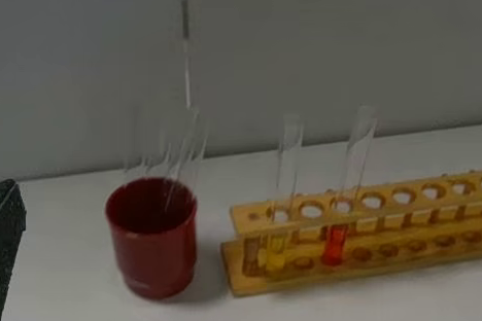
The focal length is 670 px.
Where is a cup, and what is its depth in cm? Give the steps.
Location: (153, 203)
Edge pixels: (150, 177), (150, 298)
Size in the image = 298 - 177 = 121 px
Real size ≈ 11.2 cm
Distance = focal length * real size / size in the image = 670 * 11.2 / 121 = 62.0 cm
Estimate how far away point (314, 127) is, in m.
0.793
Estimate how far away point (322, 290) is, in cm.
62.0
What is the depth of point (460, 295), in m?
0.613
